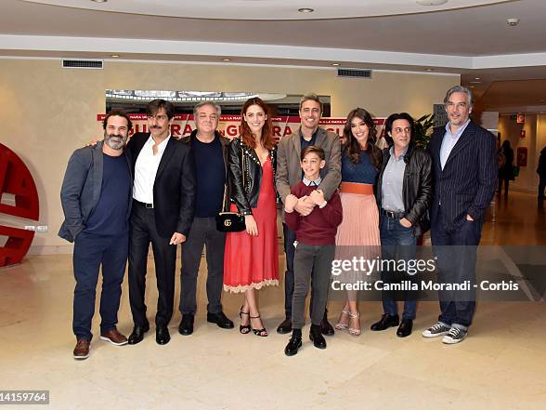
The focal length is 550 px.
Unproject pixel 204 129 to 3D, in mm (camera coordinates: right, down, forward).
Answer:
(-480, -529, 3870)

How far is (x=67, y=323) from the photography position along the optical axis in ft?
14.0

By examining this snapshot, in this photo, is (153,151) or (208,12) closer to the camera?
(153,151)

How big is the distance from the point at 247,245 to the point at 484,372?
5.70ft

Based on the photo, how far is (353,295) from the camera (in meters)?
4.09

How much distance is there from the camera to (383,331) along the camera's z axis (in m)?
4.18

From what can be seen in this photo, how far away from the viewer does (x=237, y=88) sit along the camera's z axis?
286 inches

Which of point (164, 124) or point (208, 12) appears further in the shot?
point (208, 12)

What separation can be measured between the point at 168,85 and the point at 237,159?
12.0ft

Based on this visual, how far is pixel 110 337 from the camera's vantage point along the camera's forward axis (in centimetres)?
385

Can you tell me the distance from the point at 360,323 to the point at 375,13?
278 centimetres

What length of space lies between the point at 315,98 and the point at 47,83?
4384 mm

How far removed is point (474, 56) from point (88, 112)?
17.0 ft

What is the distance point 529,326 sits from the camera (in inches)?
171

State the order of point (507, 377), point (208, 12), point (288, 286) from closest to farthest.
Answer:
1. point (507, 377)
2. point (288, 286)
3. point (208, 12)

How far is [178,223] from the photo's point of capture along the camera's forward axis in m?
3.78

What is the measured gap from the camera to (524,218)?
10.7 m

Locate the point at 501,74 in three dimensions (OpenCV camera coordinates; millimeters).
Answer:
(3443, -1956, 8305)

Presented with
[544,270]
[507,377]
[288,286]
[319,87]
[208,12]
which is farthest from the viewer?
[319,87]

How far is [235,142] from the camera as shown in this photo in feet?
12.6

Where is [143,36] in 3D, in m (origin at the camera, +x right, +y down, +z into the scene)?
(-1.47, -1.91, 6.24)

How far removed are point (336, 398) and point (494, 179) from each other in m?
1.87

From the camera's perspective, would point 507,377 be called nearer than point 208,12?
Yes
